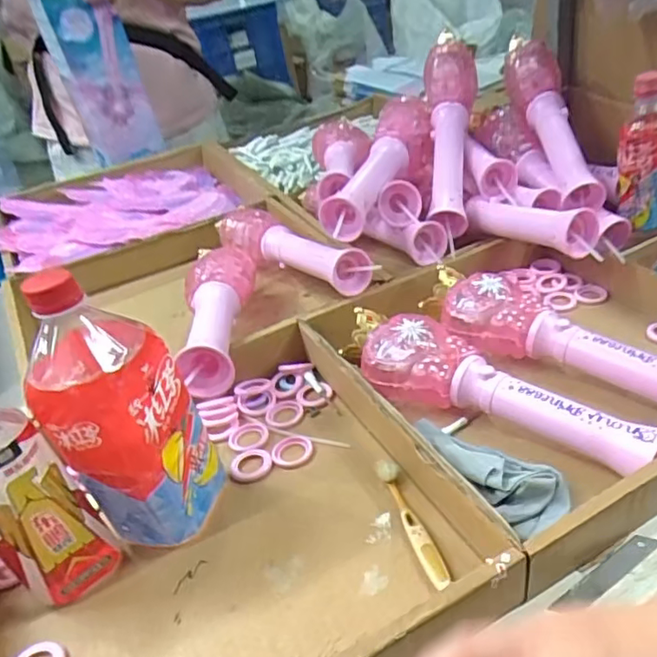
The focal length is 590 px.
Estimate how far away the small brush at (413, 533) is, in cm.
46.4
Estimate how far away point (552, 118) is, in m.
0.719
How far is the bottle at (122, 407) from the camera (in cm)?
43.3
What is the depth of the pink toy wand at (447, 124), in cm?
74.9
